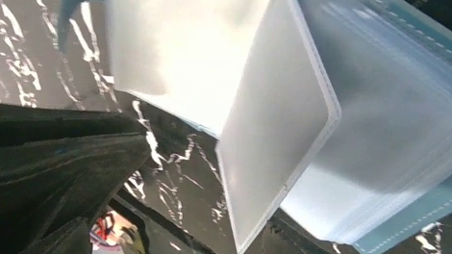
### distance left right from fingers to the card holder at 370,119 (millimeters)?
Right 63 millimetres.

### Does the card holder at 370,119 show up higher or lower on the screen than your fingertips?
Higher.

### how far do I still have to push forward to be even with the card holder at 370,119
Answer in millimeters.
15 millimetres.

